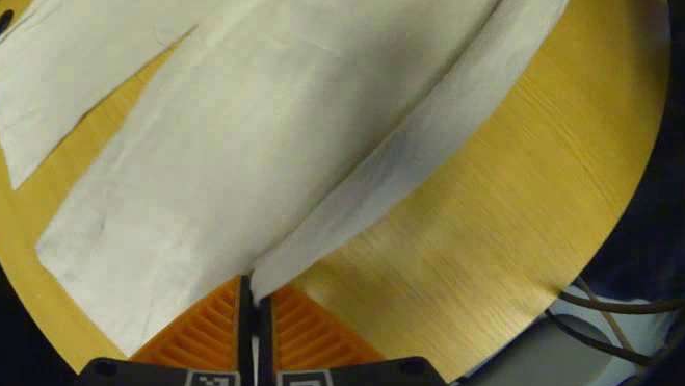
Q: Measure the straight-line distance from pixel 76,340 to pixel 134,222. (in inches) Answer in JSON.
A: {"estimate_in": 5.8}
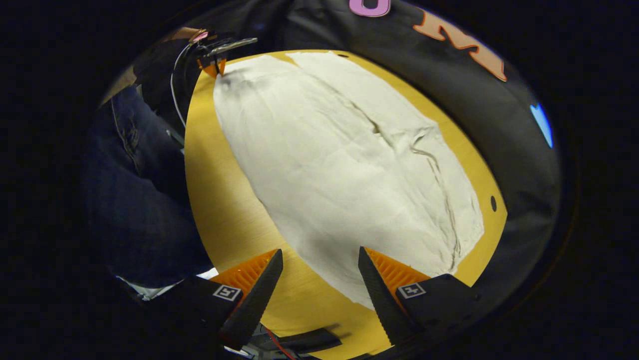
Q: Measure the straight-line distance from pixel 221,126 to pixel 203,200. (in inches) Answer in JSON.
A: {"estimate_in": 6.6}
